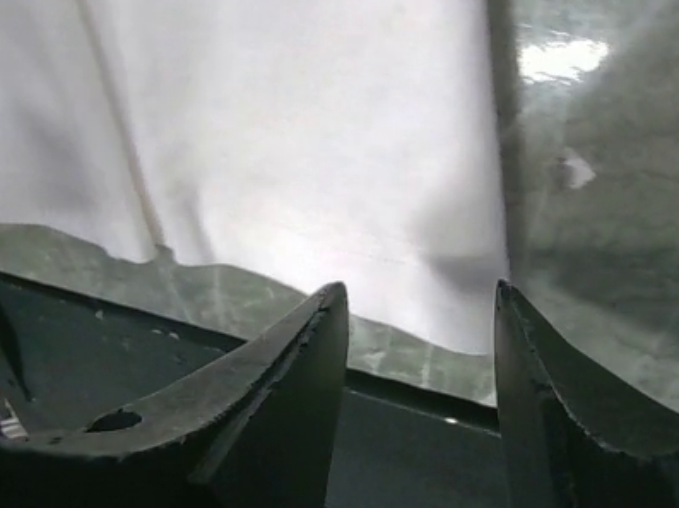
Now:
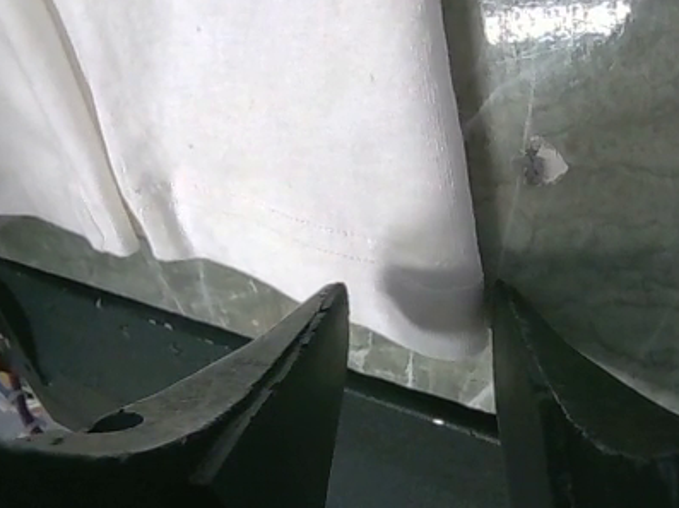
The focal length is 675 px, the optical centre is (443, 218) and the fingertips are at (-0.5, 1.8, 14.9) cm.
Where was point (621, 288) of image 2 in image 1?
[638, 284]
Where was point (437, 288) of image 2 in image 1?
[466, 288]
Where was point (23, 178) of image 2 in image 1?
[37, 186]
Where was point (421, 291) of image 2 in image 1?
[450, 291]
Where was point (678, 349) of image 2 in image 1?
out of view
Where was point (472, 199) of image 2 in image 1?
[504, 203]
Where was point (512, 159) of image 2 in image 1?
[542, 167]
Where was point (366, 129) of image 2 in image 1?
[409, 138]
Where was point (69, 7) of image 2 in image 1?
[113, 22]
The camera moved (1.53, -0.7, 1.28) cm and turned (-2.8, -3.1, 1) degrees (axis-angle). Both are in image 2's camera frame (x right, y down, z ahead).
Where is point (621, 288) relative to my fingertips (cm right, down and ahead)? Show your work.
Same point in image 1: (638, 284)
Lens distortion: small
With the camera's turn undone = (638, 284) rotated by (2.8, 3.1, -1) degrees = (678, 248)
Disparity in x = 678 - 621 = 57 px
Pixels from centre = 678 - 443 = 235 px
Depth = (focal length × move right - pixels from centre × move ahead) / disparity = (675 × 1.53 - 235 × 1.28) / 57 = (1032.75 - 300.8) / 57 = 731.95 / 57 = 12.8 cm
Right of the camera = (x - centre x) × depth / focal length = (621 - 443) × 12.8 / 675 = 3.4 cm
Down from the camera = (y - centre y) × depth / focal length = (288 - 218) × 12.8 / 675 = 1.3 cm
From the fingertips = (right, down, depth) - fingertips = (3.4, 1.3, 12.8) - (-0.5, 1.8, 14.9) = (3.9, -0.5, -2.1) cm
Would closing now pinch that exact spot? no
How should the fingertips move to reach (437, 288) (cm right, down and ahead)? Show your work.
Same point in image 1: (466, 288)
Lens distortion: small
With the camera's turn undone = (466, 288) rotated by (2.8, 3.1, -1) degrees = (503, 254)
Disparity in x = 503 - 437 = 66 px
Pixels from centre = 503 - 443 = 60 px
Depth = (focal length × move right - pixels from centre × move ahead) / disparity = (675 × 1.53 - 60 × 1.28) / 66 = (1032.75 - 76.8) / 66 = 955.95 / 66 = 14.5 cm
Right of the camera = (x - centre x) × depth / focal length = (437 - 443) × 14.5 / 675 = -0.1 cm
Down from the camera = (y - centre y) × depth / focal length = (288 - 218) × 14.5 / 675 = 1.5 cm
From the fingertips = (right, down, depth) - fingertips = (-0.1, 1.5, 14.5) - (-0.5, 1.8, 14.9) = (0.4, -0.3, -0.4) cm
Would closing now pinch that exact spot? yes
